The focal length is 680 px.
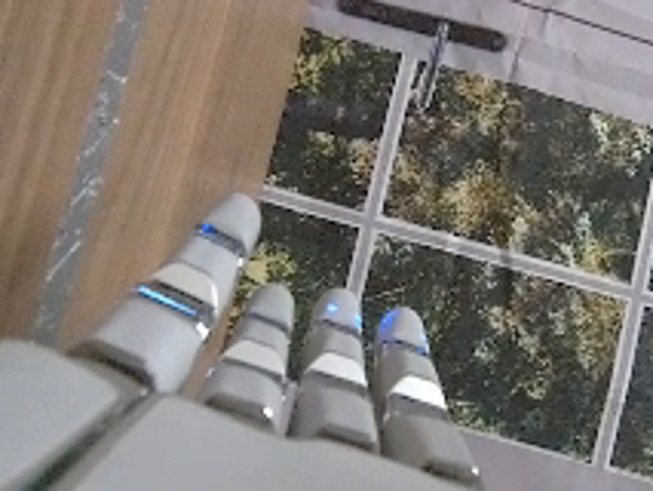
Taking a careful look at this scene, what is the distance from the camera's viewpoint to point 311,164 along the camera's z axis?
0.502 metres

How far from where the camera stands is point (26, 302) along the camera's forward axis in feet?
0.720

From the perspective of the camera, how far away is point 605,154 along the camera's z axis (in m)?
0.478

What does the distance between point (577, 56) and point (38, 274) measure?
0.404 meters

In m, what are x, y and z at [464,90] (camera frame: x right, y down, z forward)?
(0.103, -0.104, 0.494)

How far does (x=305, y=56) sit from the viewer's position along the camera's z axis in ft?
1.682

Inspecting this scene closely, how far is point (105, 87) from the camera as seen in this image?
238mm

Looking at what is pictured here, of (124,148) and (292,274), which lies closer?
(124,148)

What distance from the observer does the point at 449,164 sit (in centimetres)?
48.9

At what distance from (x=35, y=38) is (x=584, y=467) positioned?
1.365ft

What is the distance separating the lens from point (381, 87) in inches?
19.75

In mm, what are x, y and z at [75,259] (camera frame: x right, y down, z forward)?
(-81, 5, 245)

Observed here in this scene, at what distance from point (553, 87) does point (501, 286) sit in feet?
0.464

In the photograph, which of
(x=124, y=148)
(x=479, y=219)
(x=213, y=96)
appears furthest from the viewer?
(x=479, y=219)

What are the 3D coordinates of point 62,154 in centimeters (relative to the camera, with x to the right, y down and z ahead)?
(-7.6, -2.4, 22.0)

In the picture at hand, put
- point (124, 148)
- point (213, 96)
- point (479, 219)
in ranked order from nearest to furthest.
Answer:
point (124, 148), point (213, 96), point (479, 219)

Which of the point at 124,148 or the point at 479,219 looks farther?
the point at 479,219

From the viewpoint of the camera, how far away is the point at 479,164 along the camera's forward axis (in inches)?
19.16

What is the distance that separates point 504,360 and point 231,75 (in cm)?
25.6

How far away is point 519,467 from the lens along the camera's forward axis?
462mm

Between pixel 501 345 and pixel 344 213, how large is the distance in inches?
5.60

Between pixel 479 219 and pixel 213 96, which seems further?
pixel 479 219

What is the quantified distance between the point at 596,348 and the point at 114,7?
1.225 feet
